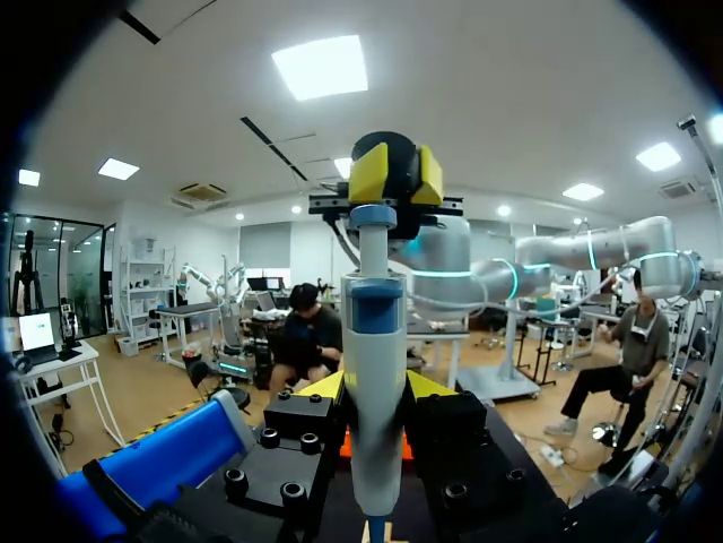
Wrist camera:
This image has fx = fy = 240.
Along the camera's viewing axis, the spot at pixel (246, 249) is 18 ft out.
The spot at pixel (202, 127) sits 5 ft from the camera.
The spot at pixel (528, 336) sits 13 ft from the camera.
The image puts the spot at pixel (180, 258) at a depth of 12 ft.
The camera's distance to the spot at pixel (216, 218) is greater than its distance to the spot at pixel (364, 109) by 9 ft.
